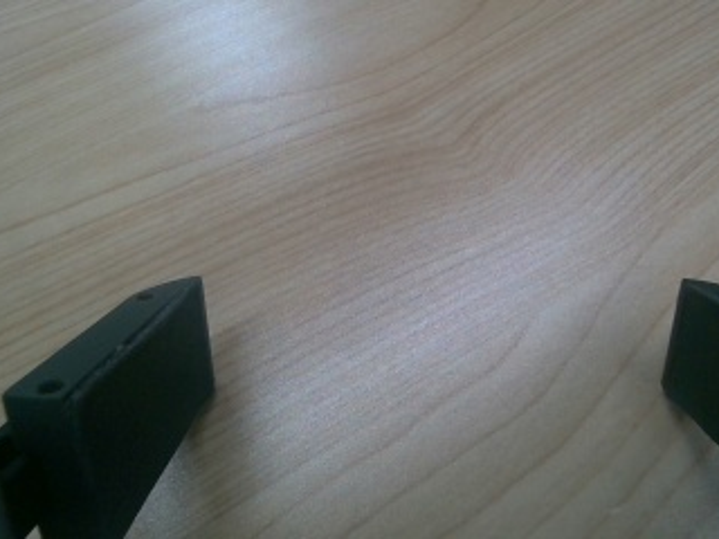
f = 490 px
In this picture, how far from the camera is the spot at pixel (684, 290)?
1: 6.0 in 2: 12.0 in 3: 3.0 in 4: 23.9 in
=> 3
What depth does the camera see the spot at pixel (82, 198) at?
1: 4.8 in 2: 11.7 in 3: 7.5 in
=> 1
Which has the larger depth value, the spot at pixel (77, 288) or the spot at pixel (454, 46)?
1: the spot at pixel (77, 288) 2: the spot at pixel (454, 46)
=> 2
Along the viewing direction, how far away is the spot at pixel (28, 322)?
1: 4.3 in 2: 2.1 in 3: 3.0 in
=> 1
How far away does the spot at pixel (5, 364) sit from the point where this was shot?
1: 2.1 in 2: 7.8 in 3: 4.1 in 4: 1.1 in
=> 3
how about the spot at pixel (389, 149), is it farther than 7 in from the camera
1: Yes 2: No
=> 2
